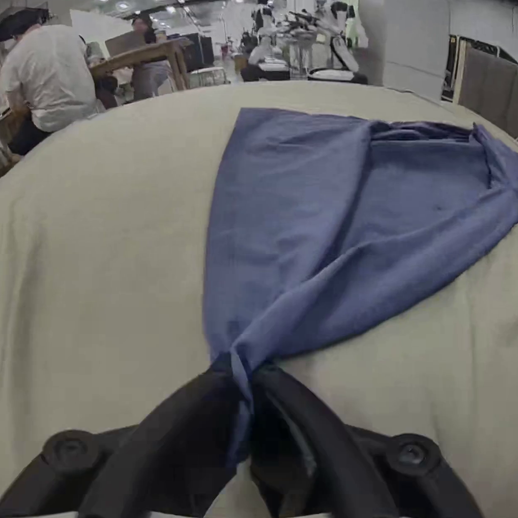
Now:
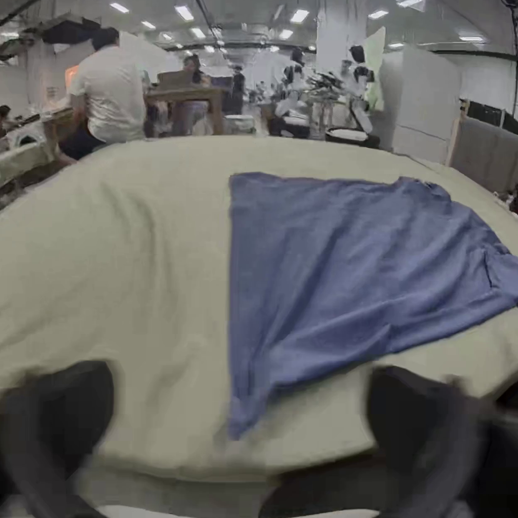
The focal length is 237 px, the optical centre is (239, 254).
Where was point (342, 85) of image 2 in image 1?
[319, 22]
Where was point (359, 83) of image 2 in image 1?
[338, 19]
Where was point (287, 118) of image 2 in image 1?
[262, 65]
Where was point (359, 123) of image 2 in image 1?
[343, 62]
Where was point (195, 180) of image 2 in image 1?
[110, 169]
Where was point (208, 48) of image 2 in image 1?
[169, 9]
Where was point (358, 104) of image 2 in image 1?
[339, 42]
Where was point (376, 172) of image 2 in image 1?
[386, 113]
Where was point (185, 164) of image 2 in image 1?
[111, 142]
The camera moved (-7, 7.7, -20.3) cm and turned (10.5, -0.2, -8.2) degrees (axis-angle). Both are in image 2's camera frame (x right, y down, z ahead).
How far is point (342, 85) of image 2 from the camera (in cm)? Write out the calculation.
Same point in image 1: (319, 22)
Lens distortion: too large to triangulate
Depth ≈ 217.0 cm
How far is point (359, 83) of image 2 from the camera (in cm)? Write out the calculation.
Same point in image 1: (338, 19)
Lens distortion: too large to triangulate
Depth ≈ 212.1 cm
